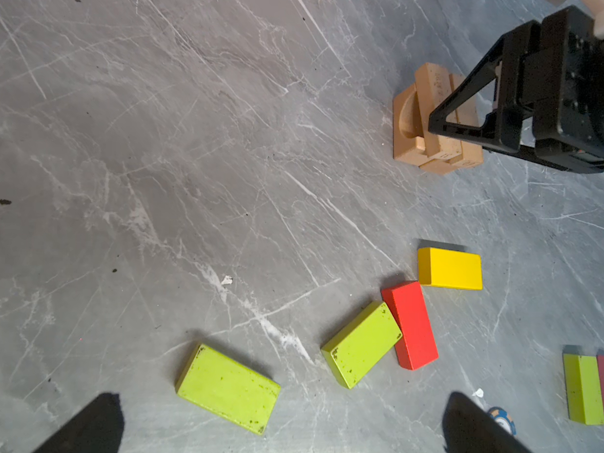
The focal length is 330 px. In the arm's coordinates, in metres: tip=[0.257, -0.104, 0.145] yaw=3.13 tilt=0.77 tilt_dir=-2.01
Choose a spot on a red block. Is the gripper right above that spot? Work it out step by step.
Red block: at (416, 348)
Spot straight below the gripper: (206, 355)
Offset right in the picture ≈ 0.164 m
Offset up in the picture ≈ -0.004 m
Picture right, in the arm's axes = (cos(yaw), sin(yaw)) = (cos(3.13), sin(3.13)) = (-1.000, 0.012)
Picture up, in the arm's axes = (-sin(yaw), cos(yaw)) = (-0.012, -1.000)
Move = offset right × picture right + offset up × picture up = 0.164 × (-1.000, 0.012) + (-0.004) × (-0.012, -1.000) = (-0.164, 0.006) m
Goal = tip + move = (0.257, -0.104) + (-0.164, 0.006) = (0.093, -0.098) m
Length of the move = √((-0.164)² + 0.006²) = 0.164 m
Lined up (within 0.02 m)? 0.164 ≥ 0.02, so no
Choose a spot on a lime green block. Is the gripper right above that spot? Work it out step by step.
Lime green block: at (217, 383)
Spot straight below the gripper: (206, 355)
Offset right in the picture ≈ 0.008 m
Offset up in the picture ≈ -0.016 m
Picture right, in the arm's axes = (cos(yaw), sin(yaw)) = (cos(3.13), sin(3.13)) = (-1.000, 0.012)
Picture up, in the arm's axes = (-sin(yaw), cos(yaw)) = (-0.012, -1.000)
Move = offset right × picture right + offset up × picture up = 0.008 × (-1.000, 0.012) + (-0.016) × (-0.012, -1.000) = (-0.008, 0.016) m
Goal = tip + move = (0.257, -0.104) + (-0.008, 0.016) = (0.249, -0.088) m
Length of the move = √((-0.008)² + 0.016²) = 0.018 m
Lined up (within 0.02 m)? 0.018 < 0.02, so yes
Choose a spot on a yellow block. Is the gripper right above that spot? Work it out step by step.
Yellow block: at (451, 269)
Spot straight below the gripper: (206, 355)
Offset right in the picture ≈ 0.209 m
Offset up in the picture ≈ 0.055 m
Picture right, in the arm's axes = (cos(yaw), sin(yaw)) = (cos(3.13), sin(3.13)) = (-1.000, 0.012)
Picture up, in the arm's axes = (-sin(yaw), cos(yaw)) = (-0.012, -1.000)
Move = offset right × picture right + offset up × picture up = 0.209 × (-1.000, 0.012) + 0.055 × (-0.012, -1.000) = (-0.210, -0.052) m
Goal = tip + move = (0.257, -0.104) + (-0.210, -0.052) = (0.047, -0.156) m
Length of the move = √((-0.210)² + (-0.052)²) = 0.216 m
Lined up (within 0.02 m)? 0.216 ≥ 0.02, so no
